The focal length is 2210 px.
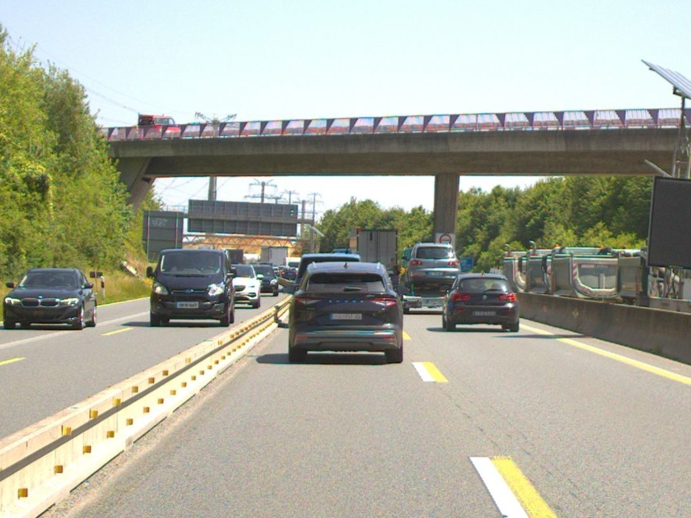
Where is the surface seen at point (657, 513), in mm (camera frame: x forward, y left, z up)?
(13775, -1955, -1581)

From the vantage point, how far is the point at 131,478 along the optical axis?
15.6m

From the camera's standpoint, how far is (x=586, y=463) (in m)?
17.3

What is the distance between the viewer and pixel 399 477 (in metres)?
16.0

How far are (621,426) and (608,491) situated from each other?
6.18 m

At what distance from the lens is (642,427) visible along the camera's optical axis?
21385 mm

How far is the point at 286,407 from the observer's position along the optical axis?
2364 cm

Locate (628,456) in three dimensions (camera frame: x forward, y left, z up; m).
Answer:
(18.04, -2.32, -1.60)

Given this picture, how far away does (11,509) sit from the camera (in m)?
11.8

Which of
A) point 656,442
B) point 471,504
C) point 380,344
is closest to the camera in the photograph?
point 471,504

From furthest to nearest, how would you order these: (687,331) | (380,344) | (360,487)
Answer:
(687,331)
(380,344)
(360,487)

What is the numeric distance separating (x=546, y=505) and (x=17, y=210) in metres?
64.0

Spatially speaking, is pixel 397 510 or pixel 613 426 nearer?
pixel 397 510

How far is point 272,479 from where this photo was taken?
617 inches

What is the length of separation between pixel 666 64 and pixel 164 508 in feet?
123

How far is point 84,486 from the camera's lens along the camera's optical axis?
14112mm

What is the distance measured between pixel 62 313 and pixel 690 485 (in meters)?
37.3

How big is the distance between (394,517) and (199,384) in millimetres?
11082

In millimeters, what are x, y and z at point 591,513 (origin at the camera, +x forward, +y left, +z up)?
(13662, -1524, -1567)

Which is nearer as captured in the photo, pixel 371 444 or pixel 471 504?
pixel 471 504

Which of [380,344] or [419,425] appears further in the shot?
[380,344]

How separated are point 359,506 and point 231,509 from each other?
0.81m

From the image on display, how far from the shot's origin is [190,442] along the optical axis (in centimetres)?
1887
